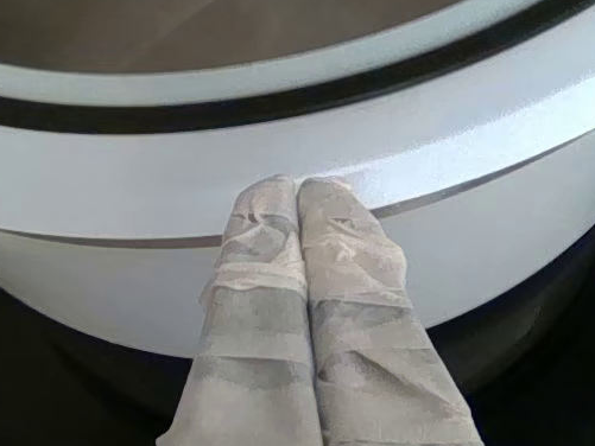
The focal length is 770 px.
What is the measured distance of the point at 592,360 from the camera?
0.27m

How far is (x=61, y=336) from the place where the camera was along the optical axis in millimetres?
288

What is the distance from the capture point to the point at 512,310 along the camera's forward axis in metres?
0.28

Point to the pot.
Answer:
(134, 287)

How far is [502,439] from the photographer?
0.26m

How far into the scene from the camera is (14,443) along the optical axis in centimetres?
27.1

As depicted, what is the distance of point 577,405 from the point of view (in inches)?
10.35
